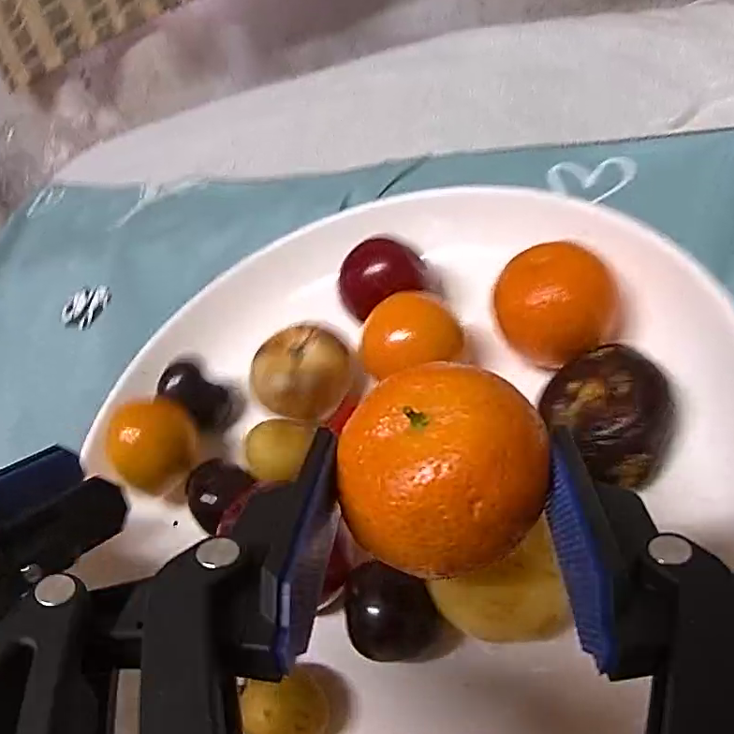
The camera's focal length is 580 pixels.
<question>The dark fruit located at (607, 397) stays where it is. Does the tangerine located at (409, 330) need to be moved left or right to reach it? Return JSON.</question>
<answer>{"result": "right"}</answer>
<question>is the orange located at (446, 447) narrow enough for a gripper opening of 70 mm? Return JSON.</question>
<answer>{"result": true}</answer>
<question>Camera-relative depth: does the orange located at (446, 447) move closer or farther to get to the tangerine? Return JSON.</question>
<answer>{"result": "farther"}</answer>
<question>To reach the dark fruit located at (607, 397), does the orange located at (446, 447) need to go left or right, judging by the image? Return JSON.</question>
<answer>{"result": "right"}</answer>
<question>To put the tangerine at the orange located at (446, 447), which way in the frame must it move? Answer with up or down. Return JSON.</question>
<answer>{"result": "down"}</answer>
<question>Okay, so there's the orange located at (446, 447). Is the dark fruit located at (607, 397) farther from the camera than that, or closer? Return JSON.</question>
<answer>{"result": "farther"}</answer>
